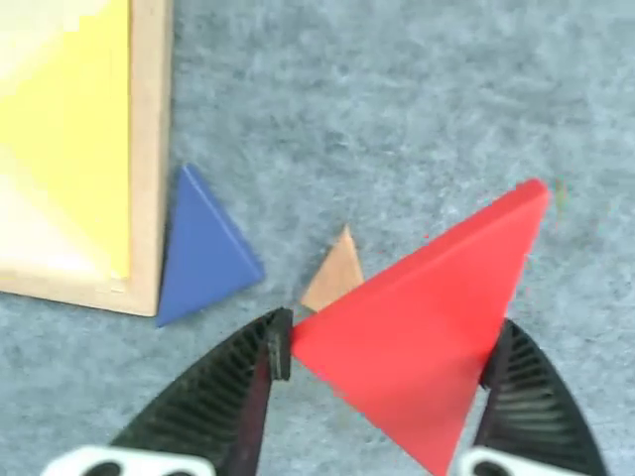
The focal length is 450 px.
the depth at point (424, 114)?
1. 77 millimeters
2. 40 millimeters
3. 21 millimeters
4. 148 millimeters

4

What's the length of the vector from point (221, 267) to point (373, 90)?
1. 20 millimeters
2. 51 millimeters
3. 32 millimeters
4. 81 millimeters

4

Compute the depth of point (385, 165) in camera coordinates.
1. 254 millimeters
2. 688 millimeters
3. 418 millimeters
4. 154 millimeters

4

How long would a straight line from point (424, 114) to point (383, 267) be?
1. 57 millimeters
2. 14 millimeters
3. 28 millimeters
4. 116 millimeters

1

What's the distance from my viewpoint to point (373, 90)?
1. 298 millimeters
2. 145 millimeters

2

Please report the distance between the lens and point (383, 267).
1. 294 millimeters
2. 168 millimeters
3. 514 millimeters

2

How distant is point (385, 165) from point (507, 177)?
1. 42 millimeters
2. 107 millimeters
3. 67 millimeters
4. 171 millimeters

1

